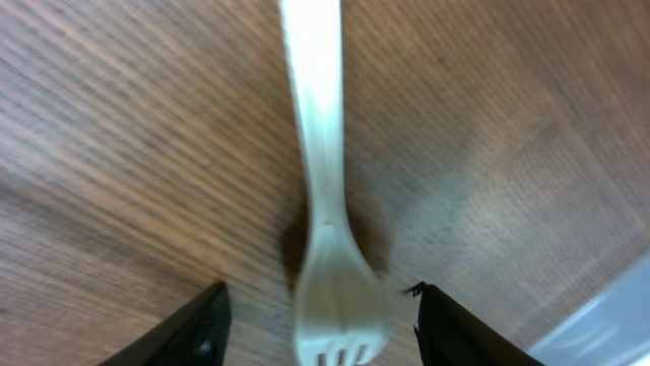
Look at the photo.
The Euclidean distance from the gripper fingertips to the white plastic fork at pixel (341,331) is 14 mm.
